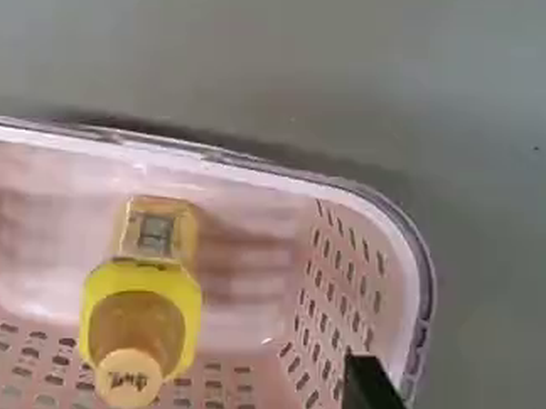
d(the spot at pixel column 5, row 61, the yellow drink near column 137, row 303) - 245 millimetres
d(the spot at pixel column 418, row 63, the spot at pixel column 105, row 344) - 318 millimetres
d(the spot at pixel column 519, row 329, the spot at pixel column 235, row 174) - 335 millimetres
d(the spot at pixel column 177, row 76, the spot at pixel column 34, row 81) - 105 millimetres
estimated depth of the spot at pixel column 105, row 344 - 291 millimetres
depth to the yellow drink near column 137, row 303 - 308 millimetres
